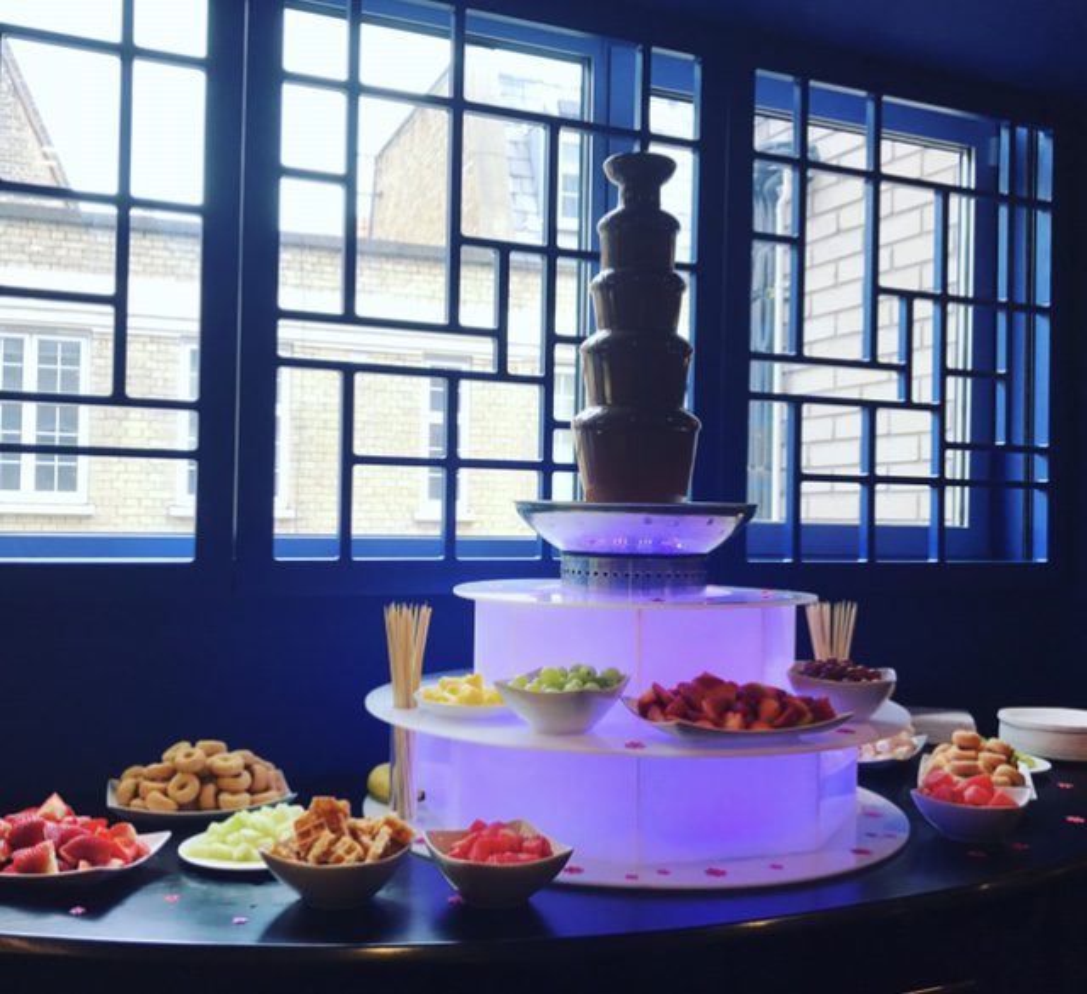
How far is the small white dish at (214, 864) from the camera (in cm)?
166.6
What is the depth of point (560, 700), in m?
1.72
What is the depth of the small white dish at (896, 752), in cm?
234.7
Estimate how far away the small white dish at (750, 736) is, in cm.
169.8
